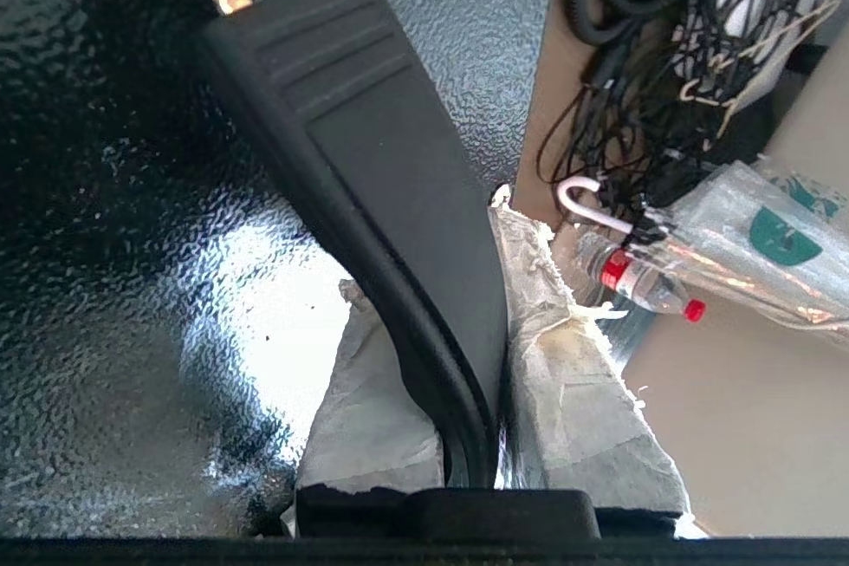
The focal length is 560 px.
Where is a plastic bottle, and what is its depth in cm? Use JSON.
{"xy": [638, 283], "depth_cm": 83.7}
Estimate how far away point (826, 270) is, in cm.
66.5
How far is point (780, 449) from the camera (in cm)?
78.0
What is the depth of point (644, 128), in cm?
83.6
